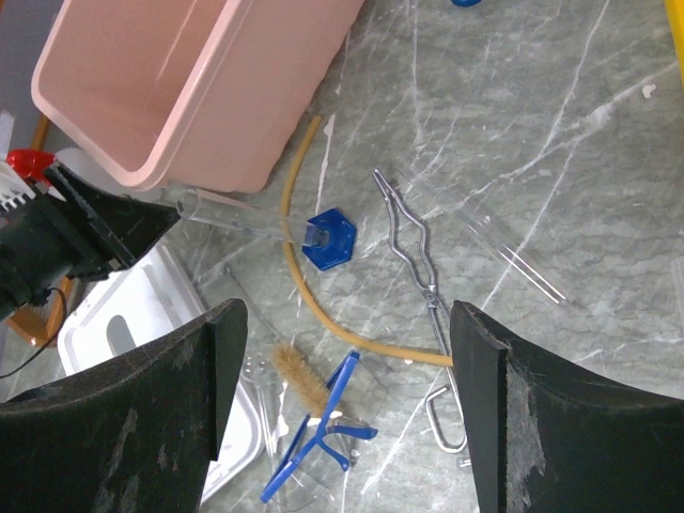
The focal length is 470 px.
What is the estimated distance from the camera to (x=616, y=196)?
1.036 ft

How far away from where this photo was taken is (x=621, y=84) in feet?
1.052

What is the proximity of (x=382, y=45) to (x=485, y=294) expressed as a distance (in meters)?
0.247

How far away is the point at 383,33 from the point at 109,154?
261 mm

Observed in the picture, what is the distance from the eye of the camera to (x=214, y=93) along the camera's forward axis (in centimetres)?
34.7

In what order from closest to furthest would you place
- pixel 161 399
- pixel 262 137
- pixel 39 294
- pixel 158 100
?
pixel 161 399, pixel 39 294, pixel 262 137, pixel 158 100

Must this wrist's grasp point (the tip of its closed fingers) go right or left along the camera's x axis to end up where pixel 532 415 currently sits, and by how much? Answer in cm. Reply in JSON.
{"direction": "right", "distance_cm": 3.0}

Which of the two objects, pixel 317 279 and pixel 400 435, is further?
pixel 317 279

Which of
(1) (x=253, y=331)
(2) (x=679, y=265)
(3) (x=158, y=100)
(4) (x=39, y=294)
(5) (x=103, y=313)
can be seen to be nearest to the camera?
(2) (x=679, y=265)

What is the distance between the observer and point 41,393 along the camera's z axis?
0.261 feet

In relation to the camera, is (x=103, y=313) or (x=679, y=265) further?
(x=103, y=313)

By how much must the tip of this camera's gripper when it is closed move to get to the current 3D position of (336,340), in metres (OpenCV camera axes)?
(-0.007, 0.057, 0.268)

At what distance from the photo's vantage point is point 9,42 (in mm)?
596

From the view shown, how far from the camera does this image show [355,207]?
0.421 metres

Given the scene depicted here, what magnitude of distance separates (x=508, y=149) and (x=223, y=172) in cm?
23.9

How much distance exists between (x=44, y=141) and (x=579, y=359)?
0.722 metres

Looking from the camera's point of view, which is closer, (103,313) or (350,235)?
(350,235)

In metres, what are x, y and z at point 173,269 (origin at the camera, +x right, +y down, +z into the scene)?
(-0.185, 0.015, 0.520)

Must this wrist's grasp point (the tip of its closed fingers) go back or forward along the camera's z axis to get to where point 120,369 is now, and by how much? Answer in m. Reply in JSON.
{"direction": "back", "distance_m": 0.058}

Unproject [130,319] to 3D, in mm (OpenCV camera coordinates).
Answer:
(-239, 71, 537)

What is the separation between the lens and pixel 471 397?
11.7 cm

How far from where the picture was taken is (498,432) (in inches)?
3.72

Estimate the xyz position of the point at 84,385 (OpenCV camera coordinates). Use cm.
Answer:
(-4.4, 2.2, 8.2)

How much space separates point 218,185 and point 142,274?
0.189 m

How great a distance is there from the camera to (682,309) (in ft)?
0.947

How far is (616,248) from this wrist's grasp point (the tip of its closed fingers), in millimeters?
251

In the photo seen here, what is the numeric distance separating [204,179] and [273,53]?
4.60 inches
